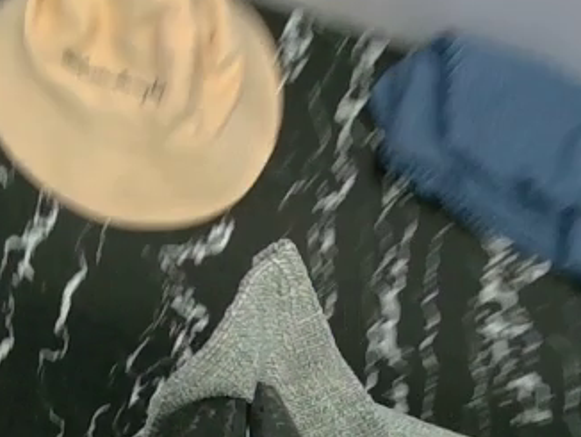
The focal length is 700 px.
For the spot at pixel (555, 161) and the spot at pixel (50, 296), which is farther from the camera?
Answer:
the spot at pixel (555, 161)
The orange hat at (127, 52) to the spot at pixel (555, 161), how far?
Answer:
38.3 cm
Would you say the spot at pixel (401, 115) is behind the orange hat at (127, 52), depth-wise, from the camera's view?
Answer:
yes
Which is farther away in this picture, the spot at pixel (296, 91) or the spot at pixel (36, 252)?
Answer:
the spot at pixel (296, 91)
